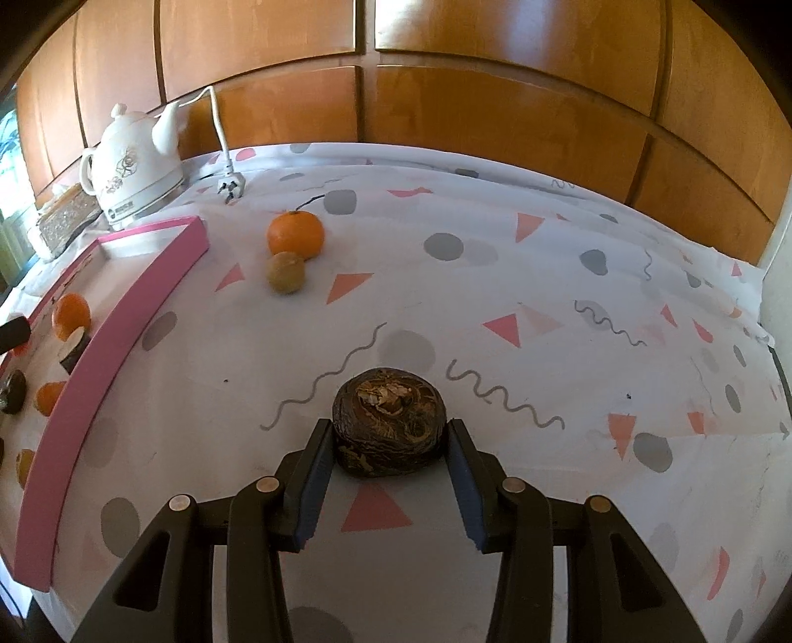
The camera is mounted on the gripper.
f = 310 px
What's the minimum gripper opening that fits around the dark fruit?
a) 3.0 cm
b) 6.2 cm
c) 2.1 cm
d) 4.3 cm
d)

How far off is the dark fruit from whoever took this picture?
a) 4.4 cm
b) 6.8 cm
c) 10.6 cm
c)

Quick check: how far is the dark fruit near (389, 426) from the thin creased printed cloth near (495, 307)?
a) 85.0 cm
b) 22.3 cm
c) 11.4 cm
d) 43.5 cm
c)

